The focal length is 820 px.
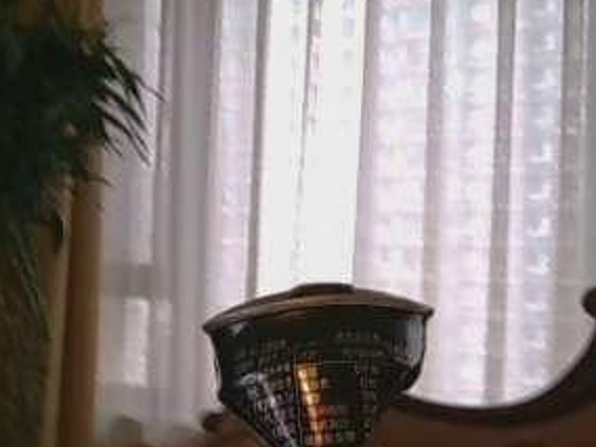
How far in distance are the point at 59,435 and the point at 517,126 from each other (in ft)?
5.891

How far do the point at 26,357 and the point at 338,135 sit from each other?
1.124 metres

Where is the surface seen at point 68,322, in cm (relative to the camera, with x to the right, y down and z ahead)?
(-78.8, 34.0, 278.3)

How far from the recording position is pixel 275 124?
2.620 m

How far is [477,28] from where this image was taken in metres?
2.390

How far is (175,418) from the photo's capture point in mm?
2683

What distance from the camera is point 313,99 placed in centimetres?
257.7

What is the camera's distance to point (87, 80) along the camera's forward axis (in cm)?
212.4

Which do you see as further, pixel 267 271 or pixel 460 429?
pixel 267 271

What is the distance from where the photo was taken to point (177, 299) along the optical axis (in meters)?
2.720

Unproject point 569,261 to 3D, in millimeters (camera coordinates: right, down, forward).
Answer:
(732, 104, 2224)

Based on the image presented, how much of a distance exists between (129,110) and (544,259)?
122.2 centimetres

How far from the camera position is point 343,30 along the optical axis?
8.395 feet

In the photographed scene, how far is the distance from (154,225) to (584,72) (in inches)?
56.28

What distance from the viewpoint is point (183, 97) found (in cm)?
277.7

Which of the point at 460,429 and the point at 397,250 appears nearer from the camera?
the point at 460,429

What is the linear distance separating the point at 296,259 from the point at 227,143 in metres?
0.455

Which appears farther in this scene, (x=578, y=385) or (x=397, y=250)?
(x=397, y=250)

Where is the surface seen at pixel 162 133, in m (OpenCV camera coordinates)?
(-0.459, -0.303, 2.800)

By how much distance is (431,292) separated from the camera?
2349 mm

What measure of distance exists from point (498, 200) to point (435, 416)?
2.722 feet
